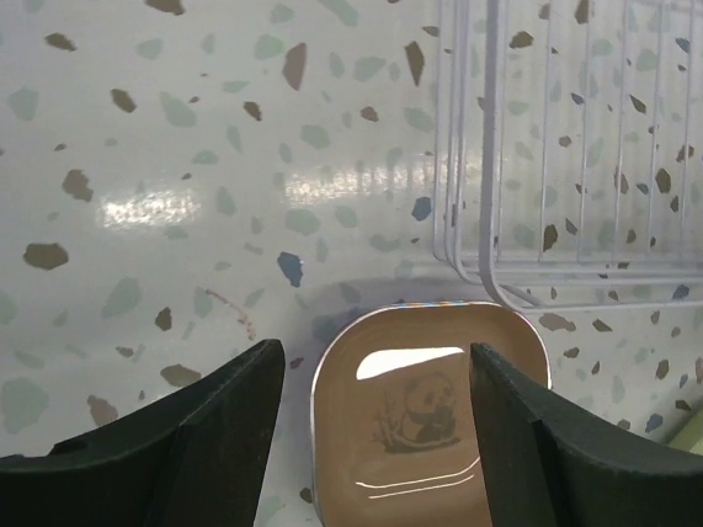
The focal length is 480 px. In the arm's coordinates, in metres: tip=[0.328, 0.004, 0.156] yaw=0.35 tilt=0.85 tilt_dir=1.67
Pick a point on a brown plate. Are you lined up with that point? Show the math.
Brown plate: at (425, 446)
Going straight down, the gripper lands at: (316, 306)
Gap right in the image ≈ 0.068 m
Gap up in the image ≈ -0.090 m
Image right, in the arm's axes = (cos(yaw), sin(yaw)) = (cos(0.35), sin(0.35)) = (0.939, 0.343)
Image up, in the arm's axes = (-sin(yaw), cos(yaw)) = (-0.343, 0.939)
Move = gap right × image right + gap up × image up = 0.068 × (0.939, 0.343) + (-0.090) × (-0.343, 0.939) = (0.095, -0.061) m
New position = tip + move = (0.328, 0.004) + (0.095, -0.061) = (0.423, -0.057) m
Length of the move = √(0.095² + (-0.061)²) = 0.113 m
Lined up (within 0.02 m)? 0.113 ≥ 0.02, so no
